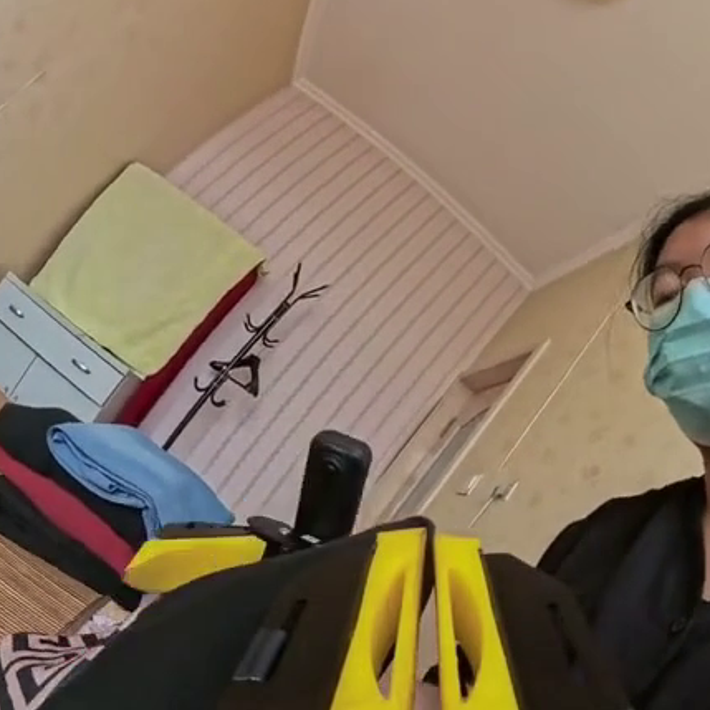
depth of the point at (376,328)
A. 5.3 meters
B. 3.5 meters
B

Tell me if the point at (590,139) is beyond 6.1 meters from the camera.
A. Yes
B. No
B

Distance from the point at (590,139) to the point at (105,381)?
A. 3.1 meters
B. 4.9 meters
A

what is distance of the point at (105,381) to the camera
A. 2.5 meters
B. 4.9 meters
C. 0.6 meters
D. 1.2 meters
A

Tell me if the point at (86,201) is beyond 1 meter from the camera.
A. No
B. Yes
B

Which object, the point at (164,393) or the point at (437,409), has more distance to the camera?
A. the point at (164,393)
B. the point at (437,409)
B

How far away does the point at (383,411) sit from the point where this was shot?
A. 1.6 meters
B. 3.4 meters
B

